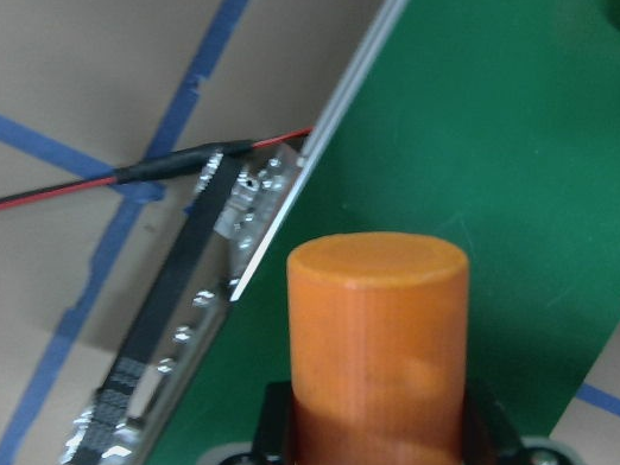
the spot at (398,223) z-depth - 20 centimeters
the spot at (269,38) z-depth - 24 centimeters
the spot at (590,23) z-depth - 19 centimeters
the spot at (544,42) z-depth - 19 centimeters
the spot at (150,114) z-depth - 24 centimeters
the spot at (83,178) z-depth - 24 centimeters
